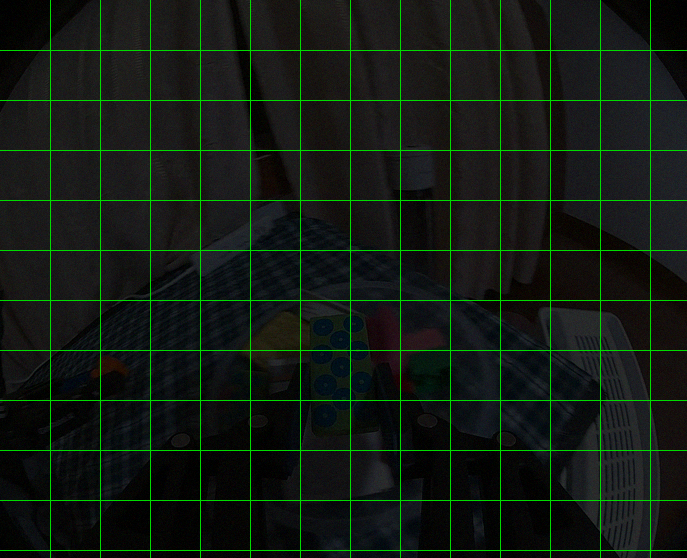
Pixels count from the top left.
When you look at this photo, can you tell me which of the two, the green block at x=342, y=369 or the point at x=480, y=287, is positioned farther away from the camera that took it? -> the point at x=480, y=287
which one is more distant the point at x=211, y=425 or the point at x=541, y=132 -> the point at x=541, y=132
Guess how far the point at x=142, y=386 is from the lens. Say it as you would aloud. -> twenty-five centimetres
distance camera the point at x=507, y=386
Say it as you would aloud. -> seventeen centimetres
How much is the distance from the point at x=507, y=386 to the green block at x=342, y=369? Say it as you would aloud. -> fifteen centimetres
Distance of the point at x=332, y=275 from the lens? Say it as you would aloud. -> thirty-five centimetres
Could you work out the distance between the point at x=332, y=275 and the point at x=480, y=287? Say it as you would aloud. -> one hundred five centimetres
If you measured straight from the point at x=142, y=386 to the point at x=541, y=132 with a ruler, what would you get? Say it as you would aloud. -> one hundred forty-nine centimetres
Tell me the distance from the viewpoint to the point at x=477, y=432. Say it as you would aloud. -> thirteen centimetres
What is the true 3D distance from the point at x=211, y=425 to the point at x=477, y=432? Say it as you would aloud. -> nineteen centimetres
